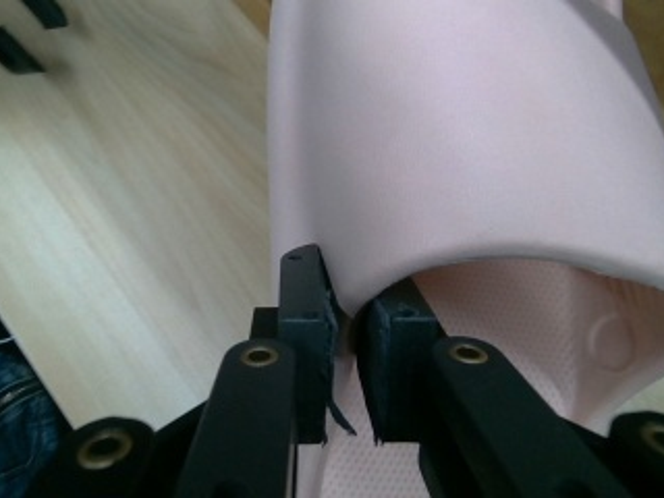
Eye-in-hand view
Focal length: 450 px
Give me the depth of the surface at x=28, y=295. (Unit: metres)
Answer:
0.322
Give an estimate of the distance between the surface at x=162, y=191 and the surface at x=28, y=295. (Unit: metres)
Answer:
0.127
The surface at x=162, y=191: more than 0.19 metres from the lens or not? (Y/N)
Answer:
Y
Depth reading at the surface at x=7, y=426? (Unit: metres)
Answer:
0.309
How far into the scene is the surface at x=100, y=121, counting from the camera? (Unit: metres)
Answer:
0.352
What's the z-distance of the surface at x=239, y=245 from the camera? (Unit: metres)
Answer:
0.344
